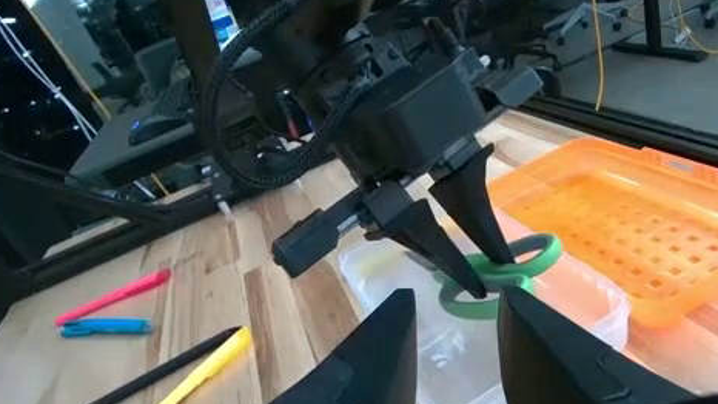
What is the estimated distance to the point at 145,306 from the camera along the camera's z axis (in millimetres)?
563

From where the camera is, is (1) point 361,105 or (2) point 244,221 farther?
(2) point 244,221

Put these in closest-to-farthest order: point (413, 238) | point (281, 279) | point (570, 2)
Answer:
point (413, 238)
point (281, 279)
point (570, 2)

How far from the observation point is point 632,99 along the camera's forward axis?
269.9 cm

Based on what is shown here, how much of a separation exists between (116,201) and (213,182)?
0.130 metres

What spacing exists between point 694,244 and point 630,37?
3.757m

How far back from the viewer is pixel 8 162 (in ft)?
2.250

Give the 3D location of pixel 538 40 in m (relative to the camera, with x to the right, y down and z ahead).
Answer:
(1.400, -1.253, 3.802)

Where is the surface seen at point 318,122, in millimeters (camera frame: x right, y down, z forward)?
(-21, -43, 276)

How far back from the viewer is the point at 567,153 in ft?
1.592

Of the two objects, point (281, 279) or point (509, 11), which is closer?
point (281, 279)

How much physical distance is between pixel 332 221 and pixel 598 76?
3.426m

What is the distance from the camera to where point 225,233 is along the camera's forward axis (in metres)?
0.660

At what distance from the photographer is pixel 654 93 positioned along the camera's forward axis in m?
2.660

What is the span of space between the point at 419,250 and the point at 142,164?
884 mm

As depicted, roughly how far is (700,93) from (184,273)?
2801mm

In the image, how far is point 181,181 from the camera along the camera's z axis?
960 mm

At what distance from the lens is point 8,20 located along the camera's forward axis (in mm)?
3228

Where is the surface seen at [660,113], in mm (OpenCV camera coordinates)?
(1551, -458, 2440)

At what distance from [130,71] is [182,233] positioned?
321.7 centimetres

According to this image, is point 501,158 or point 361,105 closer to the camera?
point 361,105

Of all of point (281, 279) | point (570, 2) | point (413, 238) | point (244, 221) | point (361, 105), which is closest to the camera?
point (361, 105)

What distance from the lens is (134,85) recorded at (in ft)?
11.642
